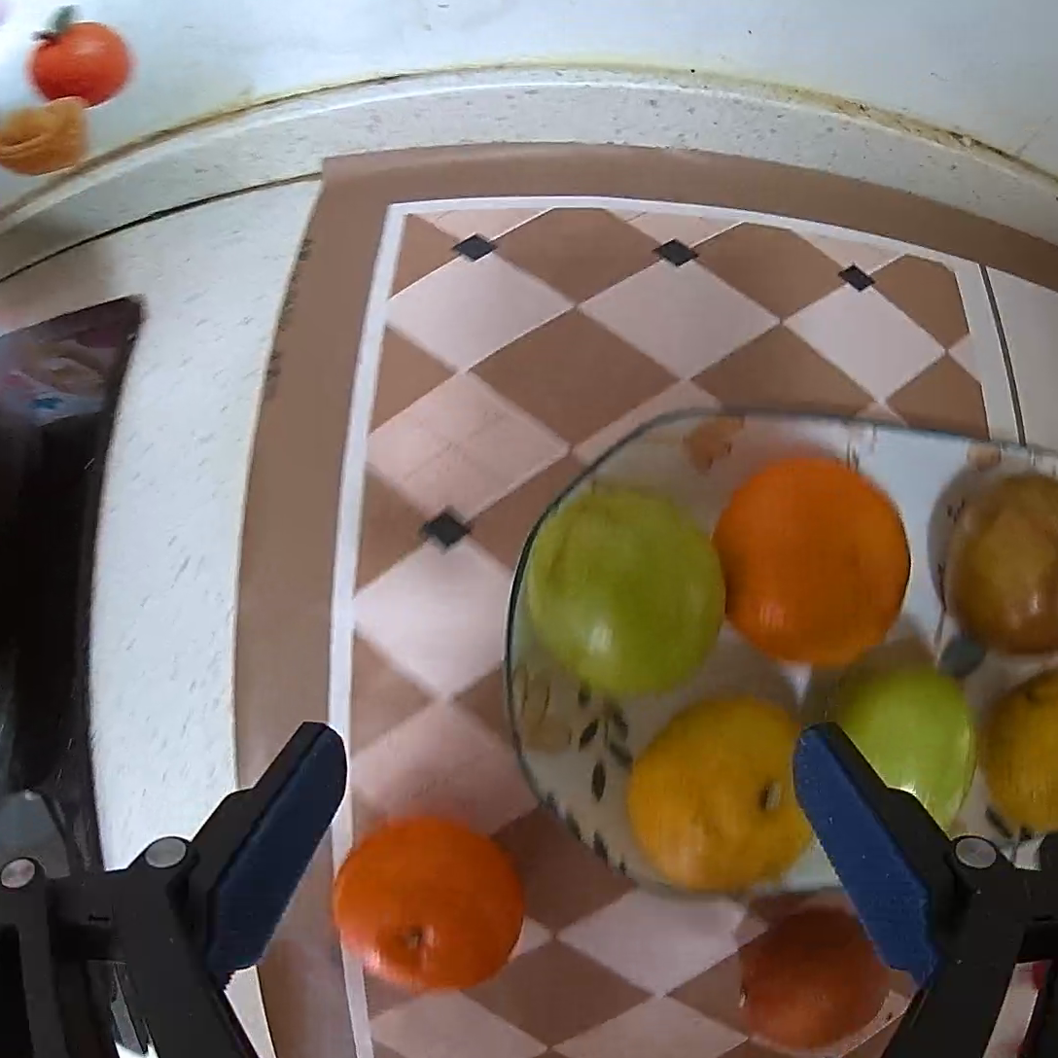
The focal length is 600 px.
Should the camera pan right to bring the bright orange at (813, 541) to the centre of the shot?
(A) yes (B) no
Answer:
A
From the camera's view, can you rule out the brownish apple at (1024, 562) being to the right of the bright orange at (813, 541)?
(A) yes (B) no
Answer:
B
If the box drawn around the green apple at (623, 584) is expanded until it covers the brownish apple at (1024, 562) too, which vertical edge of the box stays where it was, the left or right one?
(A) left (B) right
Answer:
A
